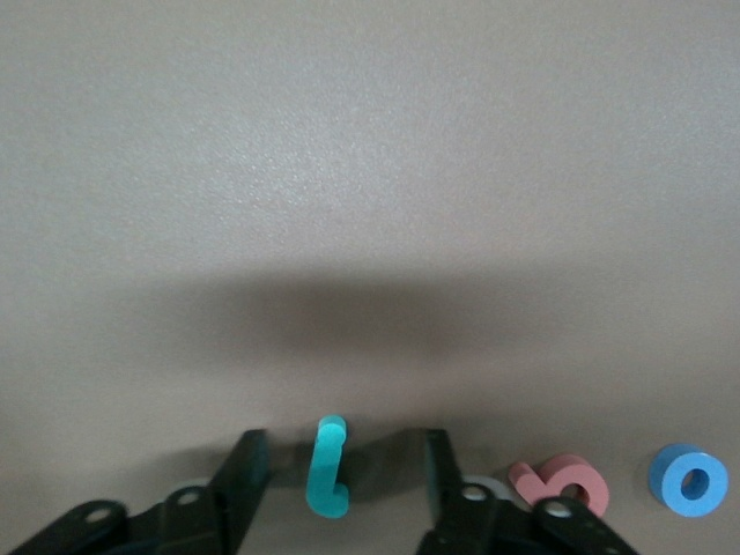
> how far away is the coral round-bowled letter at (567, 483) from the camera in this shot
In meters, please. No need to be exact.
0.16 meters
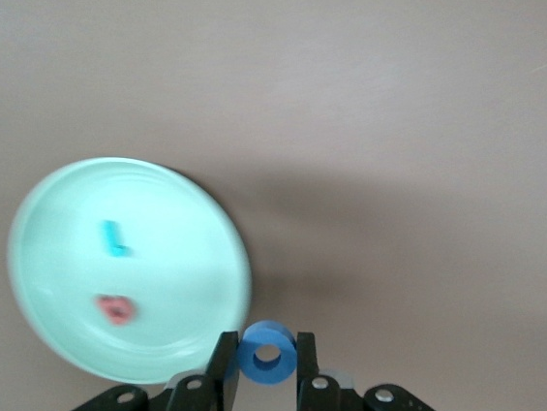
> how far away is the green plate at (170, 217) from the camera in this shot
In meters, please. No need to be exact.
0.32 meters
